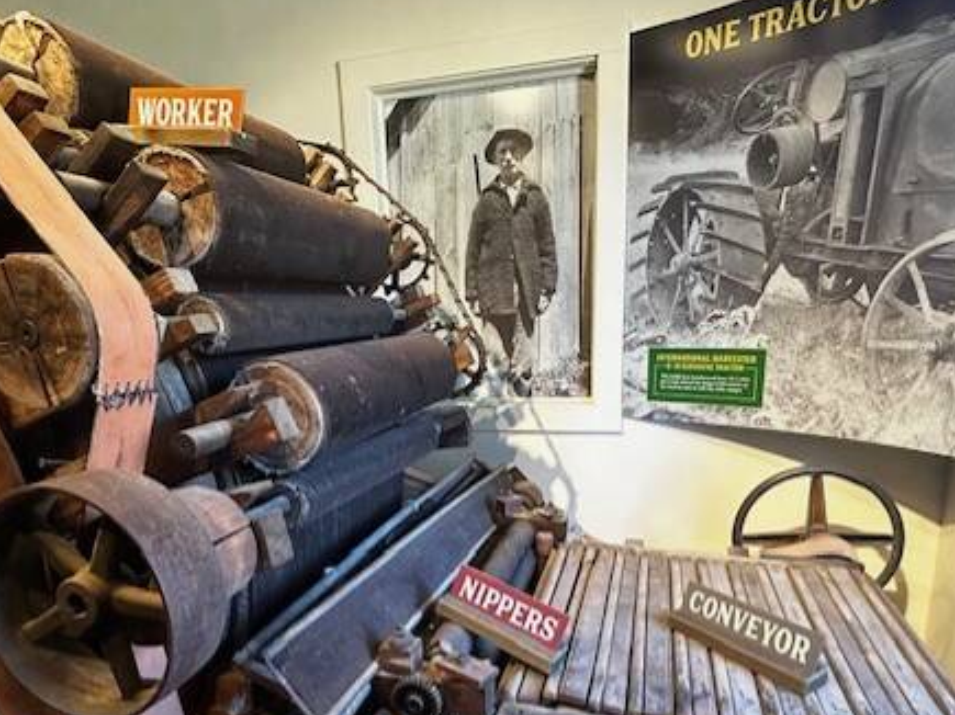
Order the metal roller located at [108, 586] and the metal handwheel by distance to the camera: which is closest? the metal roller
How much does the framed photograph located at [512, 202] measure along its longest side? about 1.06 m
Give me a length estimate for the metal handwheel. about 0.39 m
